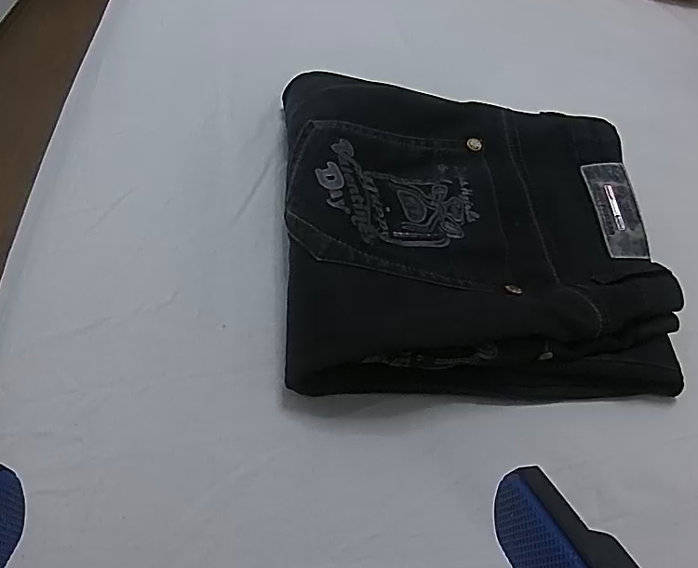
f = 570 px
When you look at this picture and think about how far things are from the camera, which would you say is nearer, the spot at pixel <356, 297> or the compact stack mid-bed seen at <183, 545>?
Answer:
the compact stack mid-bed seen at <183, 545>
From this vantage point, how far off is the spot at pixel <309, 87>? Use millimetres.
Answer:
427mm
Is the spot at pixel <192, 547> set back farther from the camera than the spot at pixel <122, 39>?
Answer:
no
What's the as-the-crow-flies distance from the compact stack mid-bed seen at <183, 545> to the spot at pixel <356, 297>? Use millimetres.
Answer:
151mm
